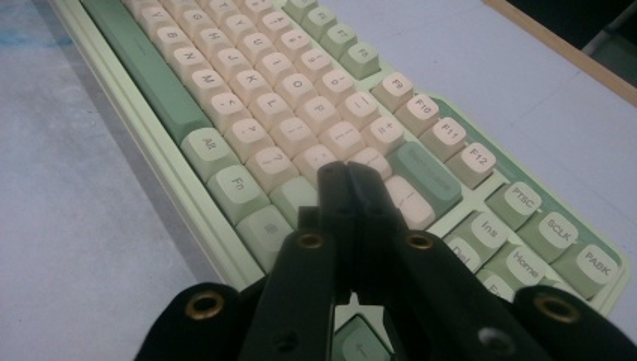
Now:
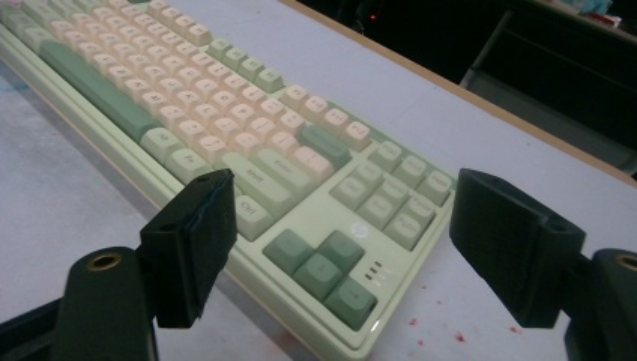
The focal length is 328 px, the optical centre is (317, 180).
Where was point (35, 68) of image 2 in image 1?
[76, 21]
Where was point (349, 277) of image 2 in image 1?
out of view
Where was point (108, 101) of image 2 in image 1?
[149, 80]
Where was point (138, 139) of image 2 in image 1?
[179, 142]
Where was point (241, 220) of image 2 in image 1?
hidden
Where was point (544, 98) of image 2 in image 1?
out of view
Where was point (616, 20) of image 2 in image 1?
out of view
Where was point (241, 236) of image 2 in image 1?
hidden
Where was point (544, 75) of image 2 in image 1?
out of view
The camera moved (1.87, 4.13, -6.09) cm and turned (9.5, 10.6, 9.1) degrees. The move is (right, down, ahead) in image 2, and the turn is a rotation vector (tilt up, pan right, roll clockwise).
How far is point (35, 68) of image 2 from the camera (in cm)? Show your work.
Match in image 1: (76, 21)
Lens distortion: small
Without the rotation = (76, 21) rotated by (-9.5, -10.6, -9.1) degrees = (-36, 111)
Disparity in x = -36 - 35 = -71 px
Pixels from centre = -36 - 317 = -353 px
Depth = (focal length * move right - pixels from centre * move ahead) / disparity = (328 * 1.87 - (-353) * (-6.09)) / (-71) = (613.36 - 2149.77) / (-71) = -1536.41 / (-71) = 21.6 cm
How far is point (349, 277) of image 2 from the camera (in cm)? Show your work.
Match in image 1: out of view, so can't triangulate
Depth ≈ 15.8 cm
